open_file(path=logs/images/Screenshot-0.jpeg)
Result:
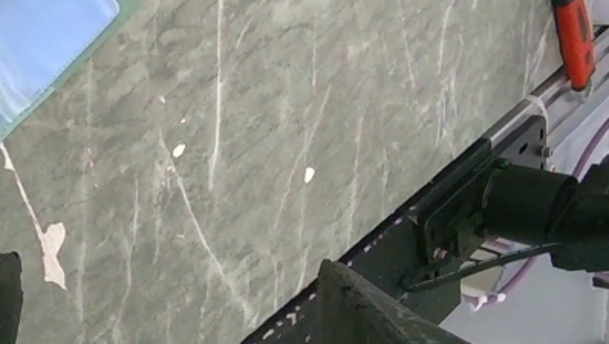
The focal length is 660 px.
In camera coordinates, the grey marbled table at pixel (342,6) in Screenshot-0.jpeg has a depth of 0.413 m.
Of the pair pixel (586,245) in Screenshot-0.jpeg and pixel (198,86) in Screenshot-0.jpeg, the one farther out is pixel (586,245) in Screenshot-0.jpeg.
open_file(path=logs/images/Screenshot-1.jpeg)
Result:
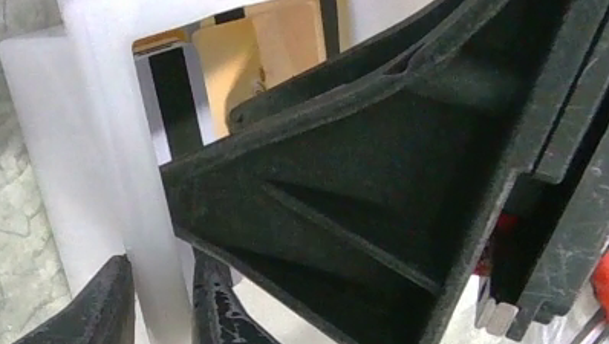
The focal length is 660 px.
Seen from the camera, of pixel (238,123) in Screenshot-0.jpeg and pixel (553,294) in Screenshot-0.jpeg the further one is pixel (553,294) in Screenshot-0.jpeg.
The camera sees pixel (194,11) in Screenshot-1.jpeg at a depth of 0.132 m.
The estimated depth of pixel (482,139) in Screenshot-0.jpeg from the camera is 0.585 m.
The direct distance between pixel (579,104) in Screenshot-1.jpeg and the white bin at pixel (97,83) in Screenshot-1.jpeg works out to 0.083 m.
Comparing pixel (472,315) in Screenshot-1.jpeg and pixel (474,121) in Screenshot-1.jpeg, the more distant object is pixel (472,315) in Screenshot-1.jpeg.
